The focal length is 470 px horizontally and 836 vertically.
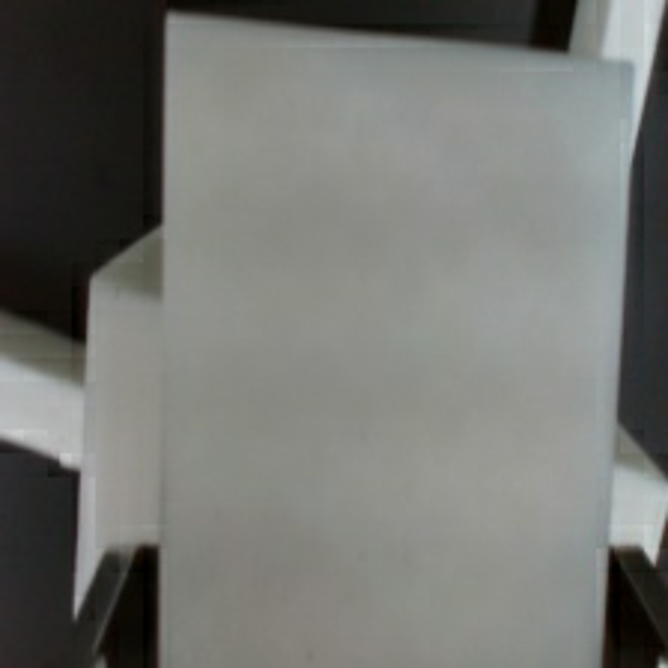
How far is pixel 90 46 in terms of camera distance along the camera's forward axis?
0.211 m

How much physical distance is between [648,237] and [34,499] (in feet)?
1.015

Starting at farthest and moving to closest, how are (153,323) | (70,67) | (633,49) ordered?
(70,67), (633,49), (153,323)

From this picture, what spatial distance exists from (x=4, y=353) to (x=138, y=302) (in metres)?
0.142

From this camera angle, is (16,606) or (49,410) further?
(16,606)

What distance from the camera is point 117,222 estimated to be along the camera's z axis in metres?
0.222

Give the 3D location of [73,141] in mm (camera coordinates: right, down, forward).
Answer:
(-122, -48, 217)

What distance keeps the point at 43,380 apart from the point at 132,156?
6.7cm

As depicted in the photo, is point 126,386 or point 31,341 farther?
point 31,341

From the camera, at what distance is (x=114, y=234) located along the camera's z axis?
0.730ft

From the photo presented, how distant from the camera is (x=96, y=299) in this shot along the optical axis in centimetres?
10.0

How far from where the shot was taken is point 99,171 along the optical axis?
219 millimetres

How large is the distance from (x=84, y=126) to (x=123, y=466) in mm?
146

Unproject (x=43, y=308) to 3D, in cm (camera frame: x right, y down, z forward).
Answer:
(-14.2, -0.5, 22.7)

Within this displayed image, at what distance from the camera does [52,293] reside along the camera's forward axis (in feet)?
0.741

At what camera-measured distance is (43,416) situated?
7.98 inches

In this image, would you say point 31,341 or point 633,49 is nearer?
point 633,49

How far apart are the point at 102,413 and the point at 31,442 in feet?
0.422

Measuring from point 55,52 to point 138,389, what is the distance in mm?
157

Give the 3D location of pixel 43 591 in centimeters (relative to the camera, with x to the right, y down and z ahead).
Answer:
(-15.4, 7.7, 24.6)

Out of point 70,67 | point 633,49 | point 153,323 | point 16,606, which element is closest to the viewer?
point 153,323

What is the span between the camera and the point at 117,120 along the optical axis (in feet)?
0.708

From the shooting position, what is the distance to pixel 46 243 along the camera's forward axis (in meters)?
0.223
